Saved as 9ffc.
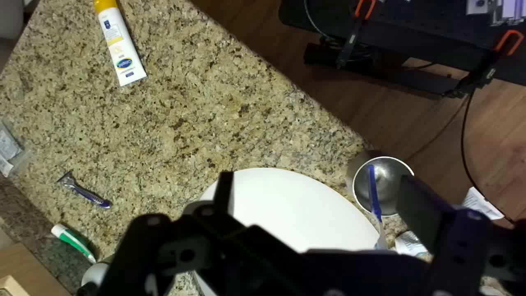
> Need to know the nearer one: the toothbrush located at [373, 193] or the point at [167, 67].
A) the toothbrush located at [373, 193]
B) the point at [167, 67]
A)
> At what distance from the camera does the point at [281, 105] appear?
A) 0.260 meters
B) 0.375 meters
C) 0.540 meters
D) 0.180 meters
C)
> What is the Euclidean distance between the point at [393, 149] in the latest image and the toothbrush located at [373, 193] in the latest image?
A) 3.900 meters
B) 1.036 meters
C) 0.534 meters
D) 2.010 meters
B)
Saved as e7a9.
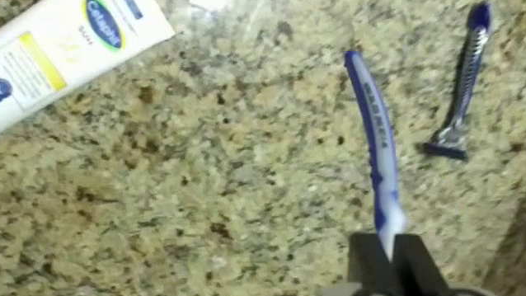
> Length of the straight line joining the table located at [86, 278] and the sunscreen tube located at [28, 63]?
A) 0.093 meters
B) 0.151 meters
B)
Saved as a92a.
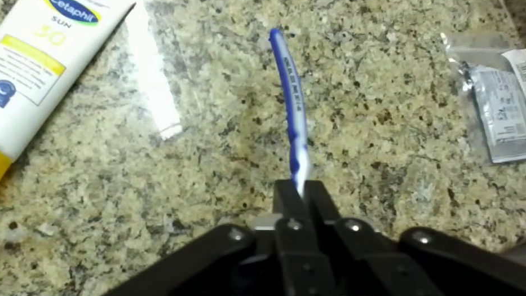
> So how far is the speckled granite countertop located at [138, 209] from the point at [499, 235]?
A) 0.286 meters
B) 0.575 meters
A)
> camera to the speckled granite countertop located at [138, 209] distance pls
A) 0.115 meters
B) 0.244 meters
B)
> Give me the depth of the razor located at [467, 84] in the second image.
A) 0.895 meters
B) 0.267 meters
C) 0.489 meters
C)
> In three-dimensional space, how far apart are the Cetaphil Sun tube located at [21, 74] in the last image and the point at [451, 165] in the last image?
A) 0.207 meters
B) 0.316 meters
B)
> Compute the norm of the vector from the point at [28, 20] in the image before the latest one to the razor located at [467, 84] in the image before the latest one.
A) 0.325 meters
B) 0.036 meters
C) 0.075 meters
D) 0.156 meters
A)
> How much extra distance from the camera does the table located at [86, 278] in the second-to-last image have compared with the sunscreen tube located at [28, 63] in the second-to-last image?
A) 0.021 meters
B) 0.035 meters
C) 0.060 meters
C)
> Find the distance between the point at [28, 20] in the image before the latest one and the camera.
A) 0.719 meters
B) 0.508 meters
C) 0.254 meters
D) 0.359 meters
D)
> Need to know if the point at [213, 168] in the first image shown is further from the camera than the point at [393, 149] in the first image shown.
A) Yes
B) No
B)
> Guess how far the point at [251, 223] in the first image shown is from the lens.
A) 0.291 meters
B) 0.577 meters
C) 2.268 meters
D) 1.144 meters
B)
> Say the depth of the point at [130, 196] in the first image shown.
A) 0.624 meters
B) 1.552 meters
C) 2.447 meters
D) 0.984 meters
A)
